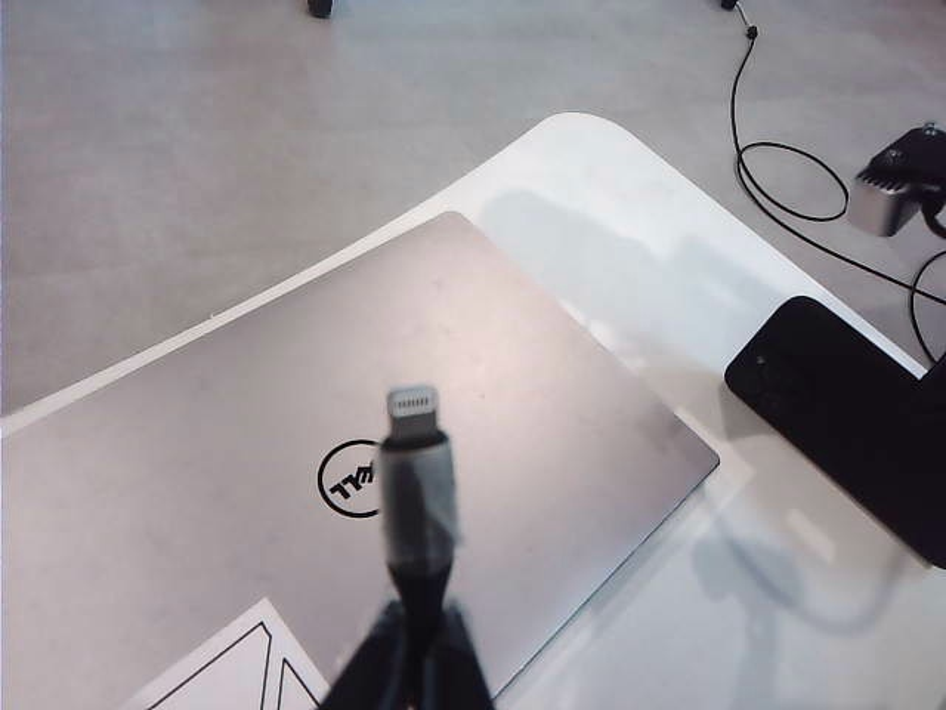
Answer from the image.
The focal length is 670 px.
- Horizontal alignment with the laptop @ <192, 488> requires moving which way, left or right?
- In the photo, the laptop @ <192, 488> is found to the left of the gripper.
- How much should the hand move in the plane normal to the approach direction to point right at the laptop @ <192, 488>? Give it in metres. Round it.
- To line the gripper up with the laptop @ <192, 488> in its own frame, it should move 0.13 metres left and 0.12 metres down.
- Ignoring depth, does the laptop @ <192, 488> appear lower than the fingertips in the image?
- No.
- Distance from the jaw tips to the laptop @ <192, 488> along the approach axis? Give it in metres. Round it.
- For the fingertips to be even with the laptop @ <192, 488>, the arm must advance 0.17 metres.
